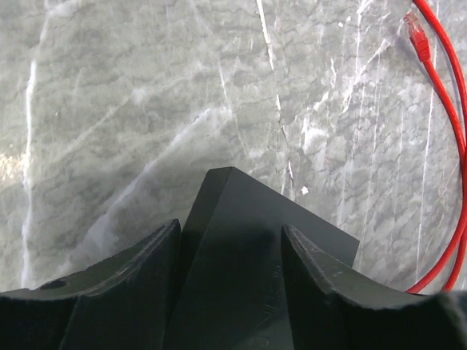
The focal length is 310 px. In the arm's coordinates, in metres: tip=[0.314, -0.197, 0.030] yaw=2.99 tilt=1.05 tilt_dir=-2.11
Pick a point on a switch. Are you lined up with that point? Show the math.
Switch: at (252, 264)
Spot straight below the gripper: (230, 231)
Error right in the image ≈ 0.009 m
Error up in the image ≈ -0.016 m
Image right, in the arm's axes = (cos(yaw), sin(yaw)) = (cos(2.99), sin(2.99)) = (-0.989, 0.151)
Image up, in the arm's axes = (-sin(yaw), cos(yaw)) = (-0.151, -0.989)
Move = error right × image right + error up × image up = 0.009 × (-0.989, 0.151) + (-0.016) × (-0.151, -0.989) = (-0.006, 0.017) m
Goal = tip + move = (0.314, -0.197) + (-0.006, 0.017) = (0.308, -0.180) m
Distance to move = √((-0.006)² + 0.017²) = 0.018 m
Lined up (within 0.02 m)? 0.018 < 0.02, so yes
